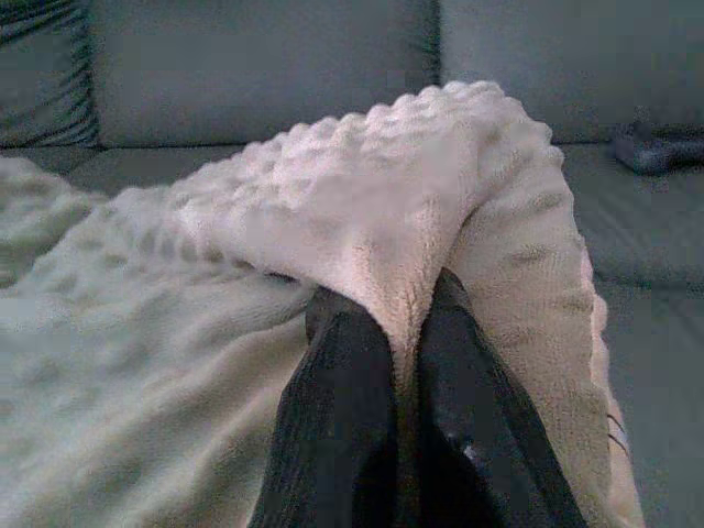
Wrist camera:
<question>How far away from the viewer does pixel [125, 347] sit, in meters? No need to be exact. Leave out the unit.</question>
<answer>0.11</answer>
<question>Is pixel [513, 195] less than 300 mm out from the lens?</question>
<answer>Yes.</answer>
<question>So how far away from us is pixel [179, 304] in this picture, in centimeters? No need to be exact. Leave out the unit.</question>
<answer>12</answer>
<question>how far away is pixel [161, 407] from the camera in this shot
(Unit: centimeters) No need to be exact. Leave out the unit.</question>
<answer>9</answer>
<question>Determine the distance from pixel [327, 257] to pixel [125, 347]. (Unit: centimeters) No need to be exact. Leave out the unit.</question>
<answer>6</answer>
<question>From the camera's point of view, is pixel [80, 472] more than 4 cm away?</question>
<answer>Yes.</answer>
